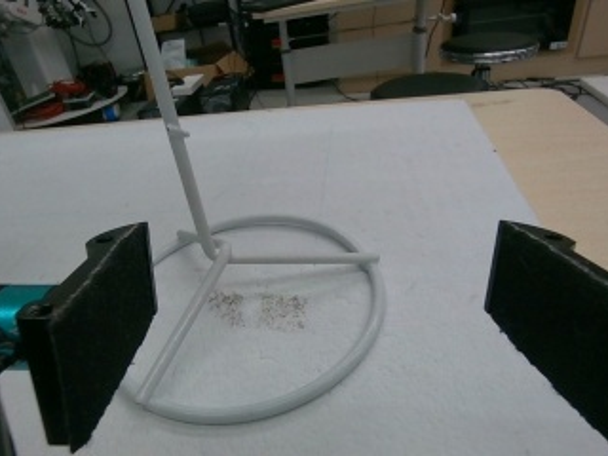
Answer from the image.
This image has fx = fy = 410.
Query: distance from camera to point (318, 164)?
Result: about 326 millimetres
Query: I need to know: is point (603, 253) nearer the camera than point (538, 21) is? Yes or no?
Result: yes
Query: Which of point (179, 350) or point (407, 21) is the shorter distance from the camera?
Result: point (179, 350)
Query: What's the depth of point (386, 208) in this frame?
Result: about 263 millimetres
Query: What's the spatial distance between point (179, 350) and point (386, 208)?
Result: about 151 millimetres
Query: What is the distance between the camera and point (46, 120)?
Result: about 2507 millimetres
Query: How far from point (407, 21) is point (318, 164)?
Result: about 2408 millimetres
